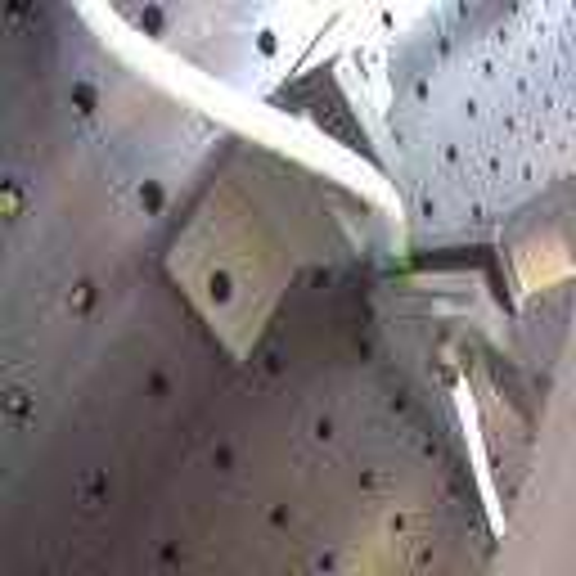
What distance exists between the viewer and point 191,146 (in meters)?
0.12

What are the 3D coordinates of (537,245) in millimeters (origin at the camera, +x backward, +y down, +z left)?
(-107, -9, -61)

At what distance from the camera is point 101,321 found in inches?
4.18

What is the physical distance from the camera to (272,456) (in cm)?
13.5

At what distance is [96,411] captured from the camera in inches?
4.15

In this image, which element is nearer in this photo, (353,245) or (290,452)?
(353,245)

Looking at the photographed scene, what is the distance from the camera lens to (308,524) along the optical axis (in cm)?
14.3

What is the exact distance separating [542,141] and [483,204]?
0.251 ft

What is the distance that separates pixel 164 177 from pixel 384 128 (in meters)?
0.06

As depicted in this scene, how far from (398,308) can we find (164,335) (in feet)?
0.21

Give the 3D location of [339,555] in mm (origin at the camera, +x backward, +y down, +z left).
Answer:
(-151, 68, -16)

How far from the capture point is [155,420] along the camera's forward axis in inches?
4.50

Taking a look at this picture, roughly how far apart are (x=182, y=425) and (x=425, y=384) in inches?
3.82

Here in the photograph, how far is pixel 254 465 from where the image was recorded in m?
0.13

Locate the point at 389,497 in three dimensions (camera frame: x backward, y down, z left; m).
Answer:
(-0.164, 0.056, -0.035)

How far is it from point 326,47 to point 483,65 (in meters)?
0.11

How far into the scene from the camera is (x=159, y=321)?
4.52 inches

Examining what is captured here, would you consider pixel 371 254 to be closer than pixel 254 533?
No

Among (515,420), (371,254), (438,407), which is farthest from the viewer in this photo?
(515,420)

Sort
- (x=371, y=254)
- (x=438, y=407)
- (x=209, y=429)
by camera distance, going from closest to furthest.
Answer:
1. (x=209, y=429)
2. (x=371, y=254)
3. (x=438, y=407)

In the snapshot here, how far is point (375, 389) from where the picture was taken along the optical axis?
0.522 ft

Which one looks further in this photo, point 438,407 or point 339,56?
point 438,407

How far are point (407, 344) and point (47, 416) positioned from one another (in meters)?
0.10
